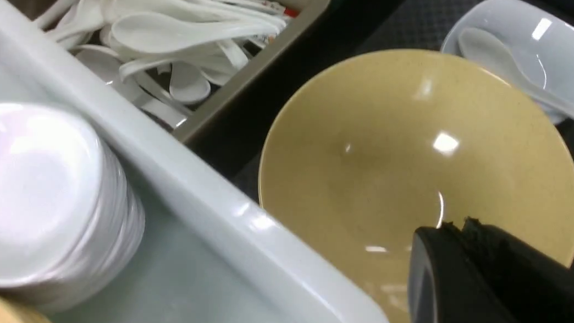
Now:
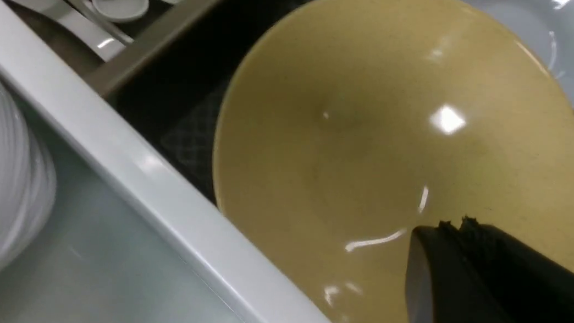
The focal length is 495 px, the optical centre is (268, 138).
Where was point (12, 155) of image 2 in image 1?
[116, 196]
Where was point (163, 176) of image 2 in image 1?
[219, 191]
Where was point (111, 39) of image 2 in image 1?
[183, 119]
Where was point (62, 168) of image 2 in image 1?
[150, 219]
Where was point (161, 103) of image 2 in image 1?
[222, 162]
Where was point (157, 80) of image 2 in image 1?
[218, 145]
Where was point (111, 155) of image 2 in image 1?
[183, 180]
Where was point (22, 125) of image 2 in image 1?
[122, 176]
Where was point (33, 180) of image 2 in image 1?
[130, 220]
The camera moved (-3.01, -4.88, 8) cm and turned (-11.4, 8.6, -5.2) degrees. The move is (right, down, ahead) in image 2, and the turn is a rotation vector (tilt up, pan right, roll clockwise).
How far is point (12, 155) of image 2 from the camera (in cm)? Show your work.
Match in image 1: (116, 196)
Lens distortion: small
With the camera's turn undone = (116, 196) rotated by (11.4, -8.6, 5.2) degrees = (30, 79)
Shift in y = 79 − 155 = -76 px
Pixels from centre = 79 − 138 = -59 px
Depth = (focal length × move down − pixels from centre × move ahead) / shift = (495 × (-4.88) − (-59) × 8) / (-76) = (-2415.6 − (-472)) / (-76) = -1943.6 / (-76) = 25.6 cm
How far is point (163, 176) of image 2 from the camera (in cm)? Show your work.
Match in image 1: (219, 191)
Lens distortion: small
With the camera's turn undone = (219, 191) rotated by (11.4, -8.6, 5.2) degrees = (142, 84)
Shift in y = 84 − 176 = -92 px
Pixels from centre = 84 − 138 = -54 px
Depth = (focal length × move down − pixels from centre × move ahead) / shift = (495 × (-4.88) − (-54) × 8) / (-92) = (-2415.6 − (-432)) / (-92) = -1983.6 / (-92) = 21.6 cm
